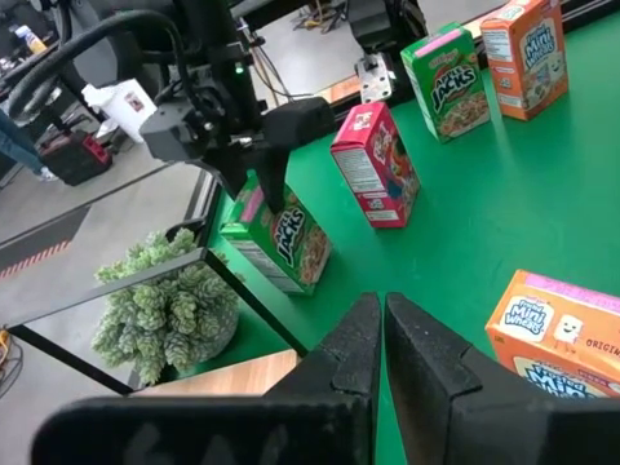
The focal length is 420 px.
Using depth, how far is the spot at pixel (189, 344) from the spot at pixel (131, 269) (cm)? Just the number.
9.1

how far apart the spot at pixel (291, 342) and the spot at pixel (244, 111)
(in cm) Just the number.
20.3

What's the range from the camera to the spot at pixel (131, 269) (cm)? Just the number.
41.5

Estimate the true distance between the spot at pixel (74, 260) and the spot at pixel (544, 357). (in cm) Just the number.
325.8

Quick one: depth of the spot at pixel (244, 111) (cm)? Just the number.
36.7

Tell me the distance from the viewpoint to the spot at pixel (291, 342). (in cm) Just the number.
36.0

